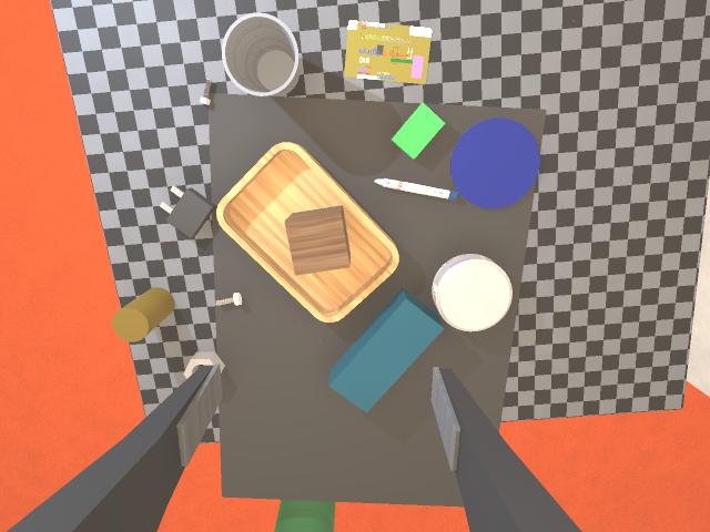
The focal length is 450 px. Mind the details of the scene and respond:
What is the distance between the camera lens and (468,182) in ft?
1.62

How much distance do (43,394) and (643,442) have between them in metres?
1.82

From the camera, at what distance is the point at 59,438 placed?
1.37 meters

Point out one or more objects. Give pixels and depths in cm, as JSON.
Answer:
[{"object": "bolt", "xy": [234, 299], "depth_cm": 51.9}, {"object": "block", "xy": [318, 241], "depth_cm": 45.4}, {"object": "pen", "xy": [417, 188], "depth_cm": 49.1}, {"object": "cup", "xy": [261, 55], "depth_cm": 46.0}, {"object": "can", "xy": [472, 293], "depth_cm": 49.4}, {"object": "tray", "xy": [301, 194], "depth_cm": 49.9}]

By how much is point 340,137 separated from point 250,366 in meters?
0.29

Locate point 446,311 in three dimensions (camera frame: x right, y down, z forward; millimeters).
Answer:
(102, 51, 500)

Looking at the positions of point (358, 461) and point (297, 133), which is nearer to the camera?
point (297, 133)

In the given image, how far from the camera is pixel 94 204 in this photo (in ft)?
3.91

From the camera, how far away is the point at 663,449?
54.25 inches

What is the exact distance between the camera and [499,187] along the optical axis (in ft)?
1.63

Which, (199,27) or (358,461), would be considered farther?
(358,461)

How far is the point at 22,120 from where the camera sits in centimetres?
113.7

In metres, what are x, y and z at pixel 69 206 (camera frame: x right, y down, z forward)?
(-0.759, -0.158, 1.193)

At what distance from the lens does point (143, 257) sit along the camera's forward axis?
521 millimetres

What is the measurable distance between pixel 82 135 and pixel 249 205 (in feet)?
0.63

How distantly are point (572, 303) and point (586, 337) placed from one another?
49 mm

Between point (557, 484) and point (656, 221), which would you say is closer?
point (656, 221)

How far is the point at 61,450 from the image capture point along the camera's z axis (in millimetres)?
1384
